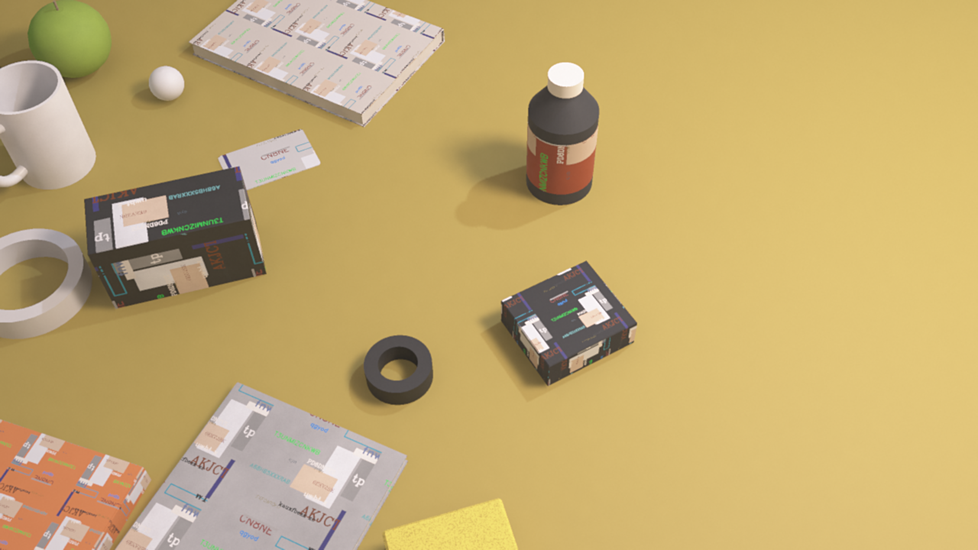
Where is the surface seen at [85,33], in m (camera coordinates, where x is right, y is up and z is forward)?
(-0.398, 0.239, 0.996)

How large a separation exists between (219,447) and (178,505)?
0.053 m

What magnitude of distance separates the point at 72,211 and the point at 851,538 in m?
0.721

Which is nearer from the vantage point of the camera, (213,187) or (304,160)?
(213,187)

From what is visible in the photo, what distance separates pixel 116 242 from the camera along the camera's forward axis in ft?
2.651

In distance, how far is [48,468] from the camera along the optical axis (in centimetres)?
74.6

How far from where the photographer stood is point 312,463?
0.759 metres

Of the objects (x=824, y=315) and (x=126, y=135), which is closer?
(x=824, y=315)

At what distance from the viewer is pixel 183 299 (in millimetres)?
866

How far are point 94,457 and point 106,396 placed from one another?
0.228 feet

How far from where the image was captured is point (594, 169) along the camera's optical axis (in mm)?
954

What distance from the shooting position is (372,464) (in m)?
0.758

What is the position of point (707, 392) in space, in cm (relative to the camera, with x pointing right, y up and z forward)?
(17.4, -9.4, 80.4)

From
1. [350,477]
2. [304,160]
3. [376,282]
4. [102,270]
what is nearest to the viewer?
[350,477]

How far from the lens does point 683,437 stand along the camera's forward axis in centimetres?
77.9

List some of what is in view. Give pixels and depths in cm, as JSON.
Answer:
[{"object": "ball", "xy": [166, 83], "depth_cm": 99.5}, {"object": "bottle", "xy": [561, 137], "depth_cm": 85.9}]

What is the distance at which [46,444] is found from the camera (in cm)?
75.8

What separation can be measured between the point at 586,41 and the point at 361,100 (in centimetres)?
25.3
